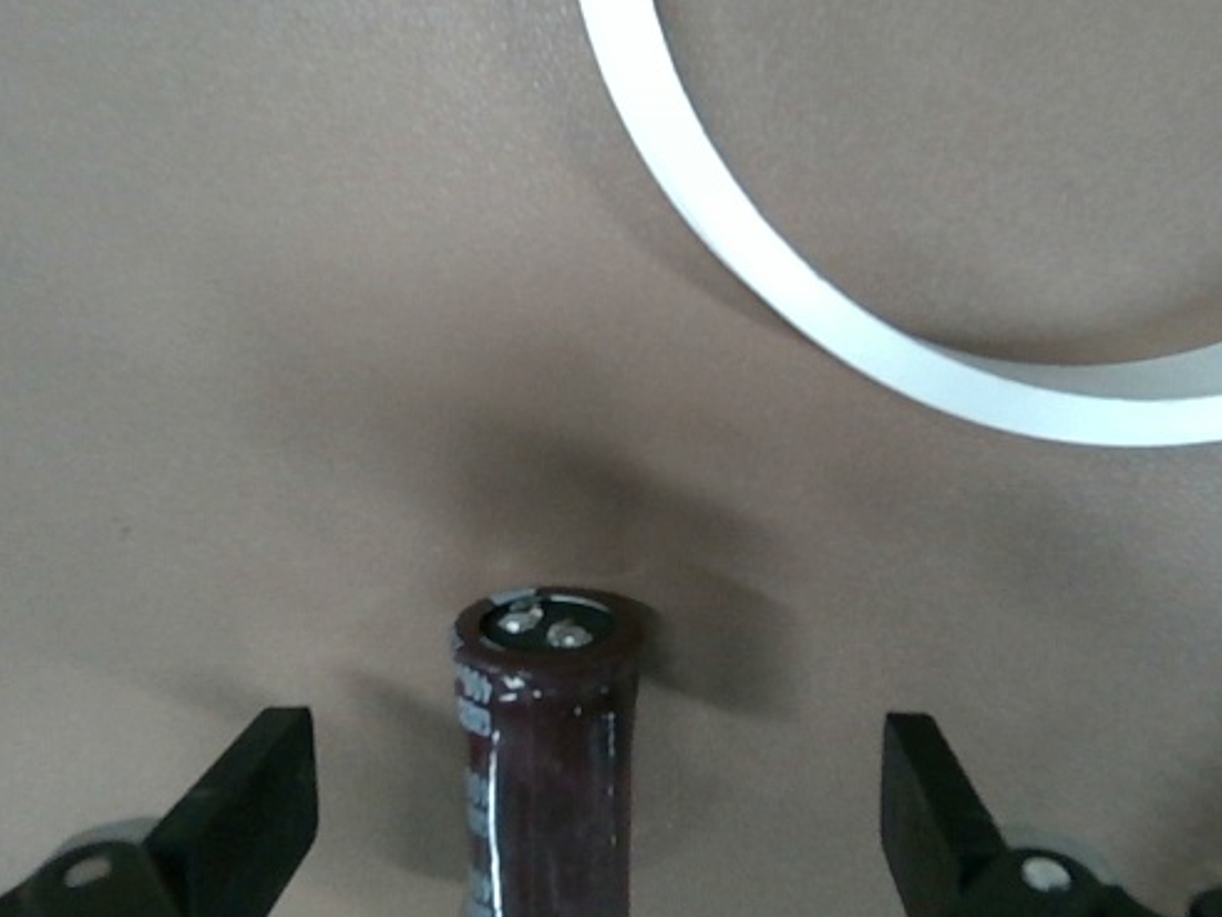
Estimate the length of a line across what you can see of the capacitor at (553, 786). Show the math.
Actual size ≈ 2.5 cm
Endpoints: (468, 786), (632, 786)
Size in the image = 632 − 468 = 164 px
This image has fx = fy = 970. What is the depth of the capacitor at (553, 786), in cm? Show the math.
Depth = focal length × actual size ÷ size in the image = 970 × 2.5 ÷ 164 = 14.8 cm
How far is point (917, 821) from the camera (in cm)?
12.9
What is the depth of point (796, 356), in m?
0.16
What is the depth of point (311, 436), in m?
0.16
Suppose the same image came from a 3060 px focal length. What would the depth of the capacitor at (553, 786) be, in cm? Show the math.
Depth = focal length × actual size ÷ size in the image = 3060 × 2.5 ÷ 164 = 46.6 cm
